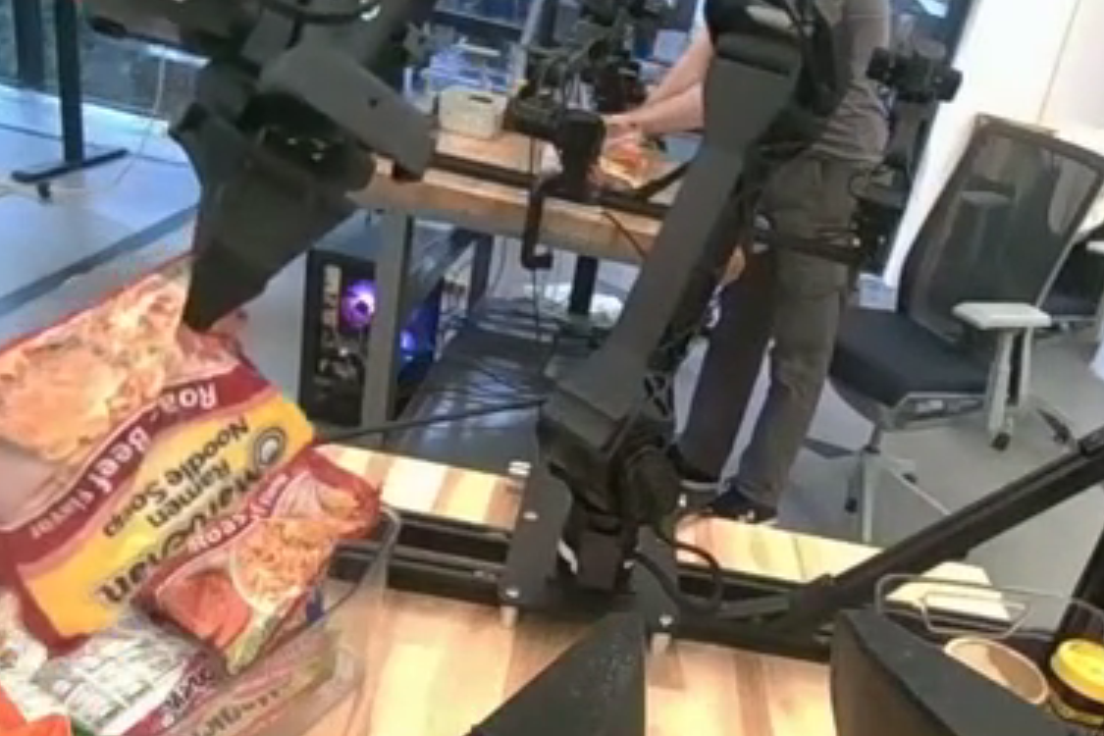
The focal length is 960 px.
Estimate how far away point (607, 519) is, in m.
0.648
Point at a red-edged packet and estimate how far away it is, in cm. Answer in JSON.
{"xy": [231, 587], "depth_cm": 45.4}
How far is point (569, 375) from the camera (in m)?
0.619
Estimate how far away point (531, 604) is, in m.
0.659
